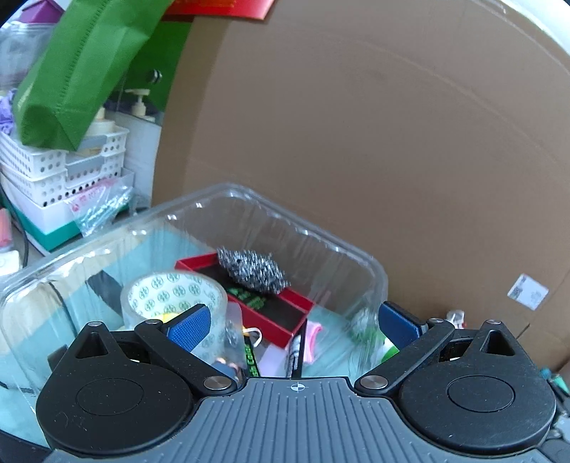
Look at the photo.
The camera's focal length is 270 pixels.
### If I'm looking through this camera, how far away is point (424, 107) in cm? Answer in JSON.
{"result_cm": 24.4}

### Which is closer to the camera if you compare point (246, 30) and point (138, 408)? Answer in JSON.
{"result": "point (138, 408)"}

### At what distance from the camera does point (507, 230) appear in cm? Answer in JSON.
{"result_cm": 26.3}

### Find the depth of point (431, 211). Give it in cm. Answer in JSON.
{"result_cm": 28.8}

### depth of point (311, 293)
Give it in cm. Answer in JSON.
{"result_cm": 34.3}

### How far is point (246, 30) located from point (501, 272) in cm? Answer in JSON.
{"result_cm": 46.7}

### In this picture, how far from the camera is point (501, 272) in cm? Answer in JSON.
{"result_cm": 28.6}

